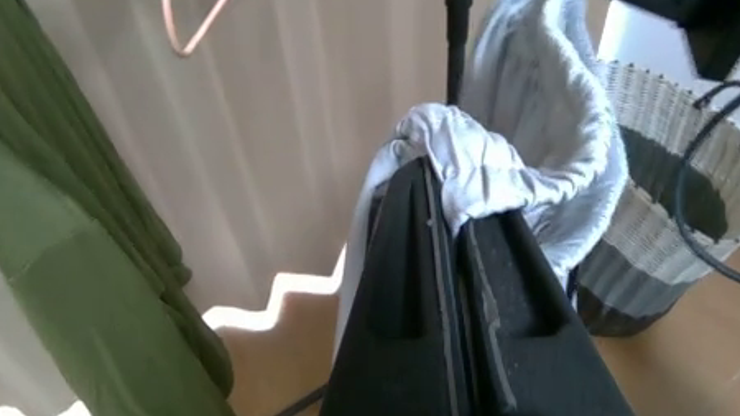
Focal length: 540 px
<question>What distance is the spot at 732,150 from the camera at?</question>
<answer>~946 mm</answer>
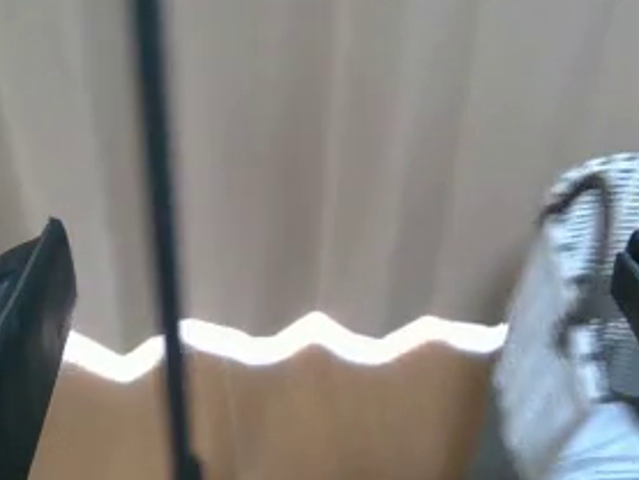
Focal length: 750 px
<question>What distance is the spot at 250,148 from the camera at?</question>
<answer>~889 mm</answer>
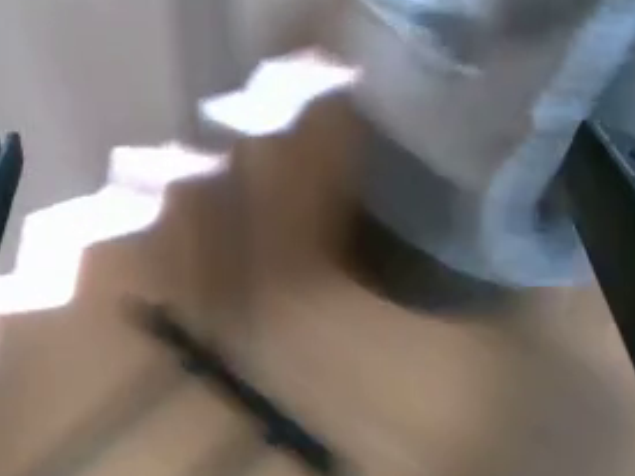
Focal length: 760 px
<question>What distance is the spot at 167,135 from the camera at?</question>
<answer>~1173 mm</answer>
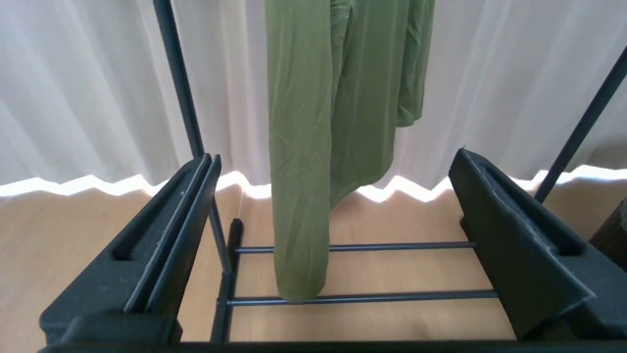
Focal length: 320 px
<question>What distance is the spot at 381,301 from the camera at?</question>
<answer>~787 mm</answer>
